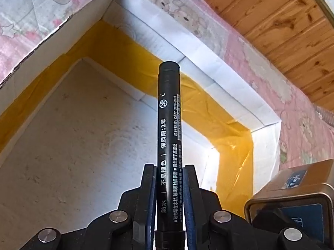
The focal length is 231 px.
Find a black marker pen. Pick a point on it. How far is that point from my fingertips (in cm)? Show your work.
Where the fingertips would meet: at (166, 170), depth ≈ 13.1 cm
Black marker pen: at (168, 126), depth ≈ 12.5 cm
Forward = object depth - fingertip depth = 12.5 - 13.1 = -0.6 cm
Right of the fingertips ≈ 0.1 cm
Down from the fingertips ≈ -2.6 cm
Distance = √(forward² + right² + down²) = √((-0.6)² + 0.1² + (-2.6)²) = 2.7 cm
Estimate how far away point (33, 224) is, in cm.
16.6
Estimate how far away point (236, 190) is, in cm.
24.3
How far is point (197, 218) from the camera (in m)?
0.080
